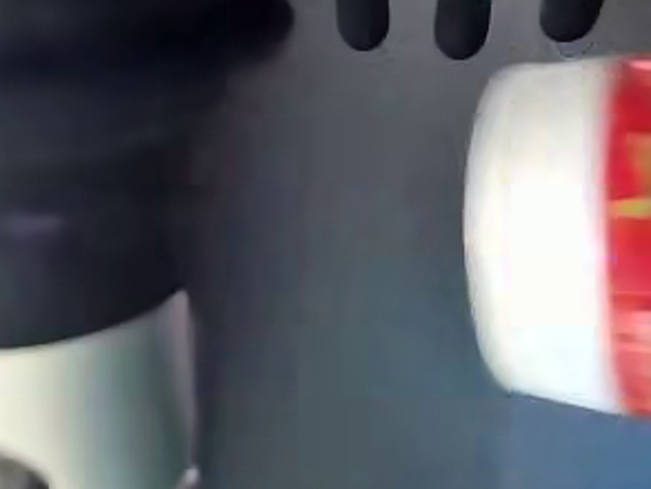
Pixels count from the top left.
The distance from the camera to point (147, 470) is 0.09m.
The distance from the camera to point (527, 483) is 0.35m.
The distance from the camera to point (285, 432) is 0.41m.
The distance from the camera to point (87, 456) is 0.08m.
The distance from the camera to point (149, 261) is 0.07m.
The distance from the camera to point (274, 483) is 0.41m.
